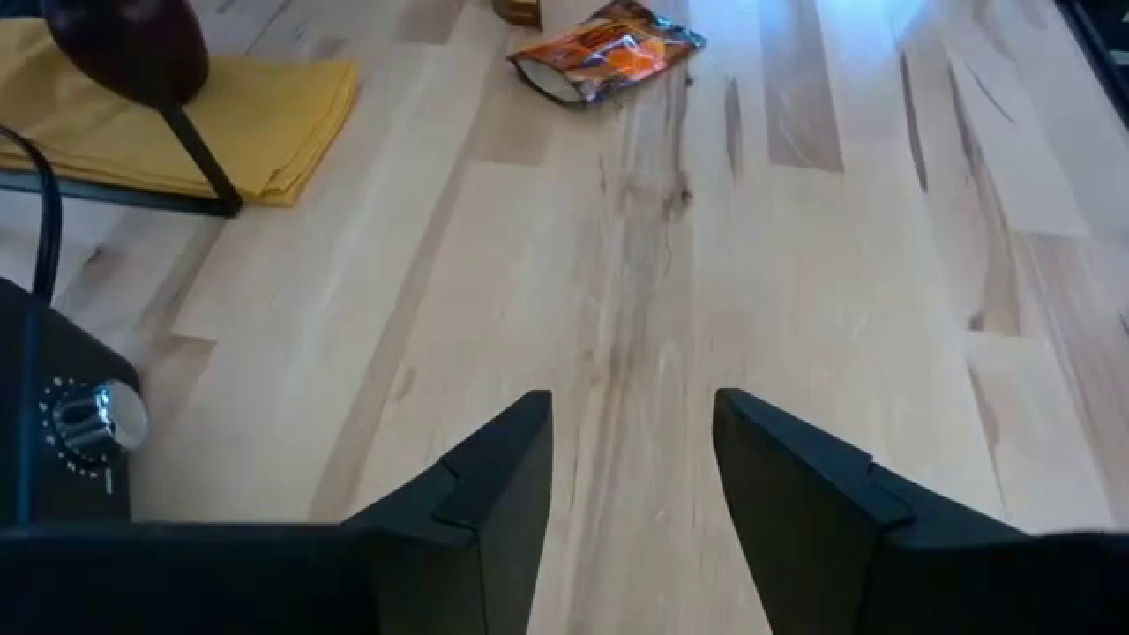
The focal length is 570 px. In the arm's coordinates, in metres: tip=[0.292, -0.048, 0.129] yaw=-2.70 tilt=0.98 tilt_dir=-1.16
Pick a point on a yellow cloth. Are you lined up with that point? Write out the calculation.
Yellow cloth: at (269, 112)
Where the gripper would land if it went straight down: (585, 581)
Offset right in the image ≈ -0.189 m
Offset up in the image ≈ 0.258 m
Image right, in the arm's axes = (cos(yaw), sin(yaw)) = (cos(-2.70), sin(-2.70)) = (-0.904, -0.427)
Image up, in the arm's axes = (-sin(yaw), cos(yaw)) = (0.427, -0.904)
Move = offset right × image right + offset up × image up = -0.189 × (-0.904, -0.427) + 0.258 × (0.427, -0.904) = (0.281, -0.153) m
Target = tip + move = (0.292, -0.048) + (0.281, -0.153) = (0.573, -0.201) m
Distance to move = √(0.281² + (-0.153)²) = 0.320 m
Lined up (within 0.02 m)? 0.320 ≥ 0.02, so no
